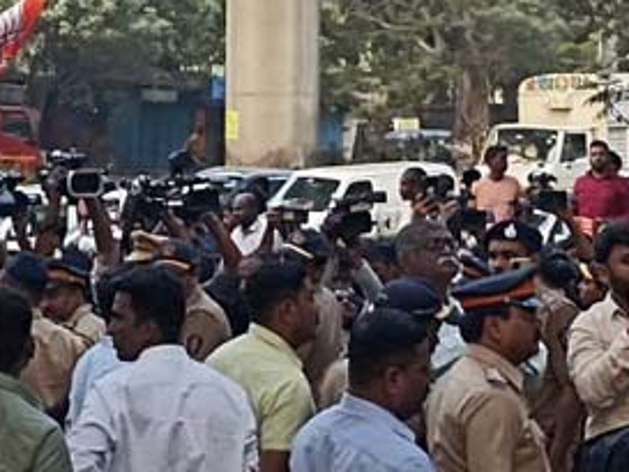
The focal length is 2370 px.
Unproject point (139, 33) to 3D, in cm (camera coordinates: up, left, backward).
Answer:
(389, 336, -4536)

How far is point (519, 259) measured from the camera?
10.5 meters

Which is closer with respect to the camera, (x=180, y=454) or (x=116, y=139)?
(x=180, y=454)

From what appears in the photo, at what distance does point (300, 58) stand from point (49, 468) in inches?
1375

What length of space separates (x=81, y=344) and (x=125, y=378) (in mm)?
2561

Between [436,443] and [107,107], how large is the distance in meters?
42.7

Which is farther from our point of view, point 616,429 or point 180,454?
point 616,429

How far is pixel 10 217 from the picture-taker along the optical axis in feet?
36.6

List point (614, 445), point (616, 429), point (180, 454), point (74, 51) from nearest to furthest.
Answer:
1. point (614, 445)
2. point (180, 454)
3. point (616, 429)
4. point (74, 51)

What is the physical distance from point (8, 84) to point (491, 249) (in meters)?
32.3

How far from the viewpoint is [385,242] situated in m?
12.9

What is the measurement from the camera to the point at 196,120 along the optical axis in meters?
50.6

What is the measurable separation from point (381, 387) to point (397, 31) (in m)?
41.4

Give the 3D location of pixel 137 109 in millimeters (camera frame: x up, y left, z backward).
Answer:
(2673, 3742, -49915)

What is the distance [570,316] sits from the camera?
9717mm

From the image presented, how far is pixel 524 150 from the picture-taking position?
38.3 meters

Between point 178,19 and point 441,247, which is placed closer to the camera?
point 441,247

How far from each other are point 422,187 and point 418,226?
4.31 metres

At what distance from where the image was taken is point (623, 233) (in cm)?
858

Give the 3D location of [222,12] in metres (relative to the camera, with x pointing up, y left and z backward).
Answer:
(4.53, 1.87, -48.02)

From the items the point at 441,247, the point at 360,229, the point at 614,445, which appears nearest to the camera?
the point at 614,445

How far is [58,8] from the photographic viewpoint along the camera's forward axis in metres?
44.0

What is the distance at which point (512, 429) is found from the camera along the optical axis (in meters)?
6.86
